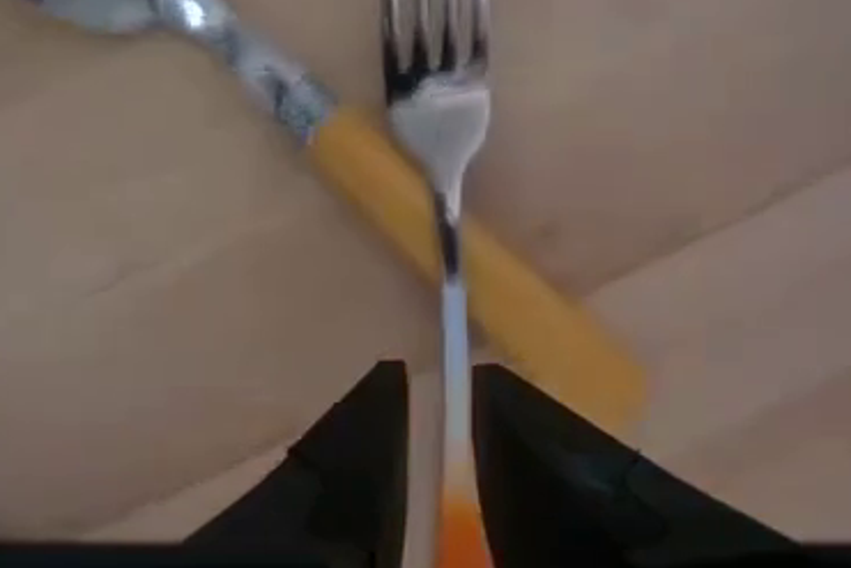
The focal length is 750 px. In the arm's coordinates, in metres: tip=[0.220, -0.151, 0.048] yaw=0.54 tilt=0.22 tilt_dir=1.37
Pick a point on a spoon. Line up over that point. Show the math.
Spoon: at (254, 60)
Where the gripper would land: (386, 306)
Error right in the picture ≈ -0.027 m
Error up in the picture ≈ 0.054 m
Picture right, in the arm's axes = (cos(yaw), sin(yaw)) = (cos(0.54), sin(0.54)) = (0.858, 0.514)
Picture up, in the arm's axes = (-sin(yaw), cos(yaw)) = (-0.514, 0.858)
Move = error right × picture right + error up × picture up = -0.027 × (0.858, 0.514) + 0.054 × (-0.514, 0.858) = (-0.051, 0.032) m
New position = tip + move = (0.220, -0.151) + (-0.051, 0.032) = (0.169, -0.119) m
Length of the move = √((-0.051)² + 0.032²) = 0.060 m
Lined up before moving (within 0.02 m)? 0.060 ≥ 0.02, so no
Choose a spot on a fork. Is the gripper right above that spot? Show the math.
Fork: at (440, 196)
Where the gripper would land: (386, 306)
Error right in the picture ≈ 0.011 m
Error up in the picture ≈ 0.025 m
Picture right, in the arm's axes = (cos(yaw), sin(yaw)) = (cos(0.54), sin(0.54)) = (0.858, 0.514)
Picture up, in the arm's axes = (-sin(yaw), cos(yaw)) = (-0.514, 0.858)
Move = error right × picture right + error up × picture up = 0.011 × (0.858, 0.514) + 0.025 × (-0.514, 0.858) = (-0.003, 0.027) m
New position = tip + move = (0.220, -0.151) + (-0.003, 0.027) = (0.217, -0.124) m
Length of the move = √((-0.003)² + 0.027²) = 0.027 m
Lined up (within 0.02 m)? 0.027 ≥ 0.02, so no
